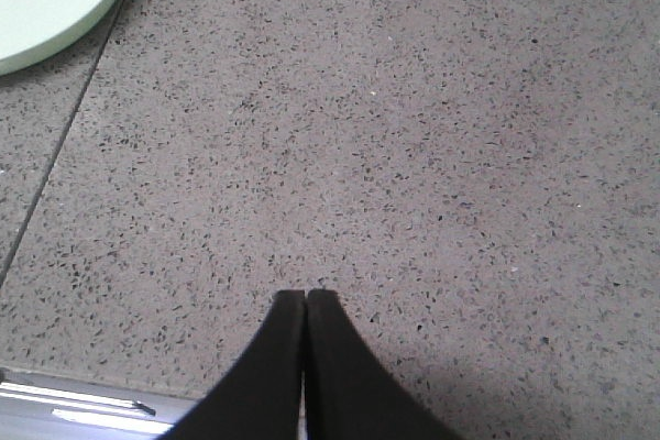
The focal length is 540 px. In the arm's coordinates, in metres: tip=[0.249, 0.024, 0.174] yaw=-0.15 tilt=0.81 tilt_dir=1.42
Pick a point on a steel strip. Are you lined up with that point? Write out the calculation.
Steel strip: pixel (56, 398)
Going straight down, the gripper lands at: (306, 330)
Error right in the image ~ -0.095 m
Error up in the image ~ -0.005 m
Image right, in the arm's axes = (cos(yaw), sin(yaw)) = (cos(-0.15), sin(-0.15)) = (0.989, -0.149)
Image up, in the arm's axes = (-sin(yaw), cos(yaw)) = (0.149, 0.989)
Move = error right * image right + error up * image up = -0.095 * (0.989, -0.149) + (-0.005) * (0.149, 0.989) = (-0.095, 0.009) m
New position = tip + move = (0.249, 0.024) + (-0.095, 0.009) = (0.154, 0.033) m
Length of the move = sqrt((-0.095)**2 + 0.009**2) = 0.095 m
Lined up (within 0.02 m)? 0.095 >= 0.02, so no
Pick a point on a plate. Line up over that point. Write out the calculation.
Plate: pixel (33, 3)
Going straight down, the gripper lands at: (306, 330)
Error right in the image ~ -0.150 m
Error up in the image ~ 0.201 m
Image right, in the arm's axes = (cos(yaw), sin(yaw)) = (cos(-0.15), sin(-0.15)) = (0.989, -0.149)
Image up, in the arm's axes = (-sin(yaw), cos(yaw)) = (0.149, 0.989)
Move = error right * image right + error up * image up = -0.150 * (0.989, -0.149) + 0.201 * (0.149, 0.989) = (-0.118, 0.221) m
New position = tip + move = (0.249, 0.024) + (-0.118, 0.221) = (0.131, 0.245) m
Length of the move = sqrt((-0.118)**2 + 0.221**2) = 0.251 m
Lined up before the move (within 0.02 m)? 0.251 >= 0.02, so no
